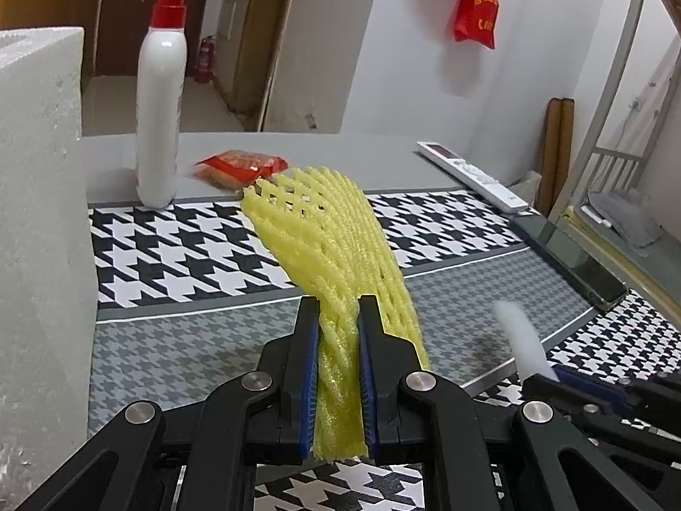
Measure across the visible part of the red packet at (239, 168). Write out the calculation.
True span ≈ 8.1 cm
Edge pixels: (201, 181), (278, 156)
Span in the image = √((278 − 201)² + (181 − 156)²) = 81 px
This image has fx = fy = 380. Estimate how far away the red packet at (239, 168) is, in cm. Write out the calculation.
Distance = focal length × true span ÷ span in the image = 380 × 8.1 ÷ 81 = 38.0 cm
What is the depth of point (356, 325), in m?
0.111
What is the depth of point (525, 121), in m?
1.950
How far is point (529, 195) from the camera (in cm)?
204.7
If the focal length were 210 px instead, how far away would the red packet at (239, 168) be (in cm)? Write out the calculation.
Distance = focal length × true span ÷ span in the image = 210 × 8.1 ÷ 81 = 21.0 cm
